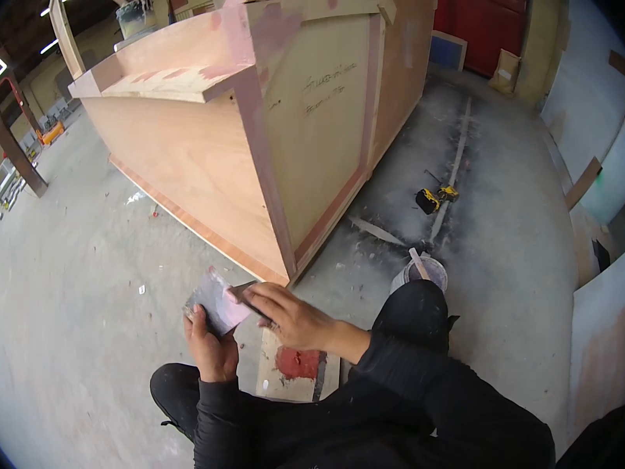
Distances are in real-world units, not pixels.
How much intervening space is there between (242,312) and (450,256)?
95.2 cm

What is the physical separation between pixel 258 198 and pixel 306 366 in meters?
0.595

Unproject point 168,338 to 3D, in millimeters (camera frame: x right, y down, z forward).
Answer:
(-591, 433, 802)

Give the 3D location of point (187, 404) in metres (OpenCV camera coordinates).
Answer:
(-0.237, 0.329, 0.333)

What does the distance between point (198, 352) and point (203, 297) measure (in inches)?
3.81

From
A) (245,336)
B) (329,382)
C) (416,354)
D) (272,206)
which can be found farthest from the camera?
(245,336)

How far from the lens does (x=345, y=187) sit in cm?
97.9

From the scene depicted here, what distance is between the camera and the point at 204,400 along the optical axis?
0.290m

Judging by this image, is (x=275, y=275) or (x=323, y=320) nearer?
(x=323, y=320)

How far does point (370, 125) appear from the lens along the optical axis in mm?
862

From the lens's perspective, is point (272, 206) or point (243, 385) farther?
point (243, 385)

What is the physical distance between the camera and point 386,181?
118.2cm

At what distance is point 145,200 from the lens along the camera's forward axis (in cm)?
121.5

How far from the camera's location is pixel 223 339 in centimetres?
35.0

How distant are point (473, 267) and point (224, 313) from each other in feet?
3.418

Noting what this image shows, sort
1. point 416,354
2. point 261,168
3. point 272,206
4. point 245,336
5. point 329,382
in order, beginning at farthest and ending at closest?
point 245,336 → point 329,382 → point 272,206 → point 261,168 → point 416,354

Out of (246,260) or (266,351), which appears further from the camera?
(246,260)

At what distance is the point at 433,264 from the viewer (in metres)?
0.756

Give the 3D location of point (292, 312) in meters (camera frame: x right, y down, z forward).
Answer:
(-0.030, 0.120, 0.355)

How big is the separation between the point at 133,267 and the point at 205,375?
3.337ft

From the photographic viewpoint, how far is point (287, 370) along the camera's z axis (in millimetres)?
745

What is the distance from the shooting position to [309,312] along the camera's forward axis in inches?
14.80

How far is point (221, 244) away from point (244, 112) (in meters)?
0.703
